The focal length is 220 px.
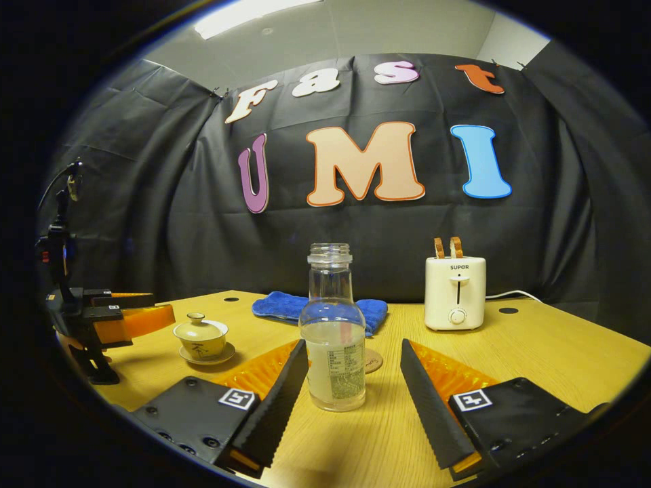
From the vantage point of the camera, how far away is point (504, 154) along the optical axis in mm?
444

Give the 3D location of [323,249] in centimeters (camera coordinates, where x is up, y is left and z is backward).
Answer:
(-0.5, 0.2, -17.9)

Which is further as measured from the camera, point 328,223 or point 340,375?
point 328,223

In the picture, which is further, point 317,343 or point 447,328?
point 447,328

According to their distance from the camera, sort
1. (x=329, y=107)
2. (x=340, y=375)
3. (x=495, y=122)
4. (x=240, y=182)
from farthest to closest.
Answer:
1. (x=240, y=182)
2. (x=329, y=107)
3. (x=495, y=122)
4. (x=340, y=375)

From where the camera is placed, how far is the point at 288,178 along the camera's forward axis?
0.749m

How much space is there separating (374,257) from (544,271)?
559 mm

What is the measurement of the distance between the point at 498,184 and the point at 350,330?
63.2 centimetres

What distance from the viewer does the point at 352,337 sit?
0.159m

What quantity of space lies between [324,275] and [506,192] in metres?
0.624

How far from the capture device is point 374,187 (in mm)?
625

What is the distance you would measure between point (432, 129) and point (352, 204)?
39.3 centimetres

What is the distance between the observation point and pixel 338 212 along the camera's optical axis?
2.212 feet

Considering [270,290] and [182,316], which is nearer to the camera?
[182,316]

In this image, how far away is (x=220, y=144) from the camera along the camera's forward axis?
886mm

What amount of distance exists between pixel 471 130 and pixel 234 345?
2.942ft

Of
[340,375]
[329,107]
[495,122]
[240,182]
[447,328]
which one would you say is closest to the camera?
[340,375]

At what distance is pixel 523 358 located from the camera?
0.166m

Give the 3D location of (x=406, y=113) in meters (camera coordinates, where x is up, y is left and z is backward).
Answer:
(0.512, -0.252, -0.577)

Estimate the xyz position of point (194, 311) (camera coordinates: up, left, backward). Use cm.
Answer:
(-21.4, 39.5, -52.5)

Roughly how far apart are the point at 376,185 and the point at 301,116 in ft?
1.585

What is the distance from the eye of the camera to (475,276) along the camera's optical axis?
31.8cm

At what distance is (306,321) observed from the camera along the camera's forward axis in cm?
17.0
